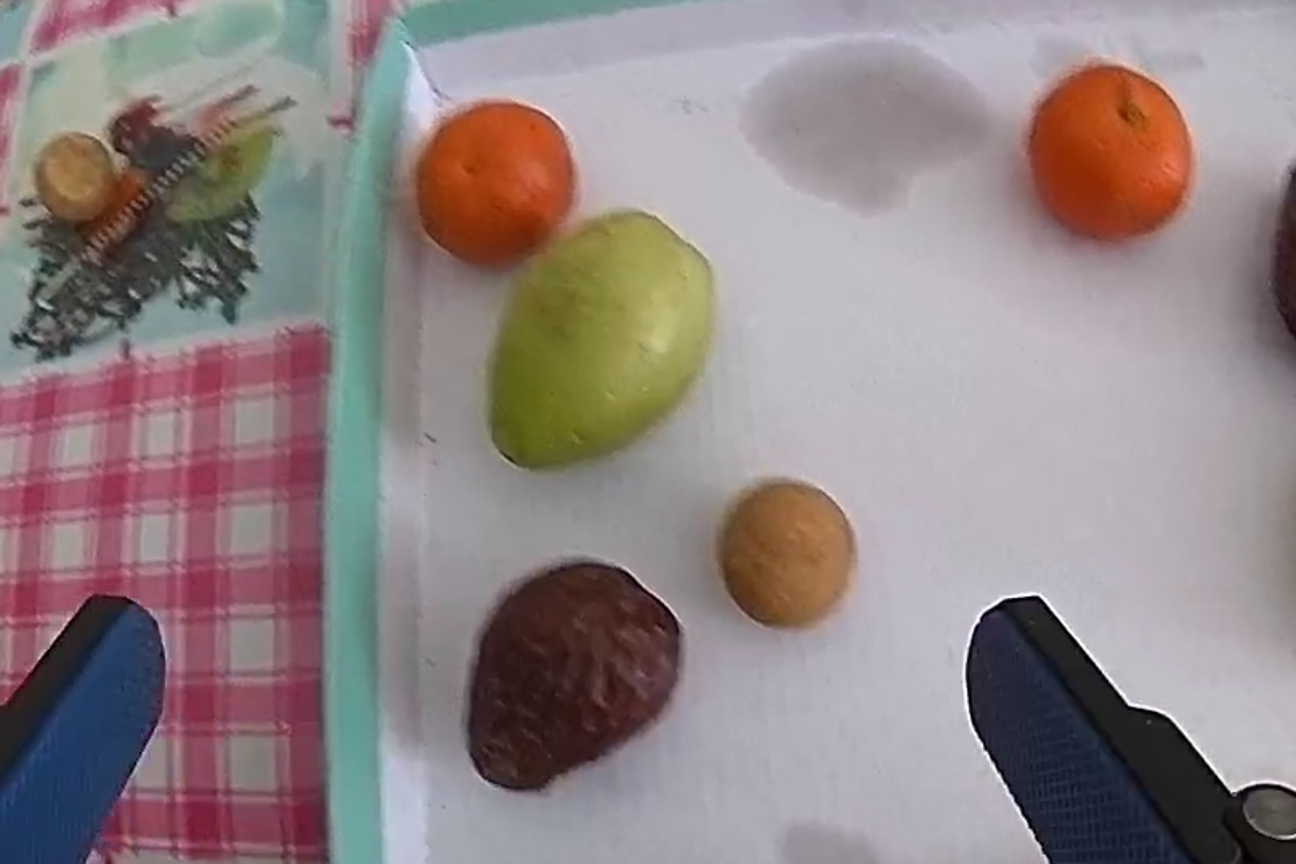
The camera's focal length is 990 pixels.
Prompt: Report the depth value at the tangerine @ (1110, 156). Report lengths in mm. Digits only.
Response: 178

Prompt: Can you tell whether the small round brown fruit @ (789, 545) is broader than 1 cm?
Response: Yes

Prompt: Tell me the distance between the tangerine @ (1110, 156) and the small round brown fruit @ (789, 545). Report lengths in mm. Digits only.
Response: 105

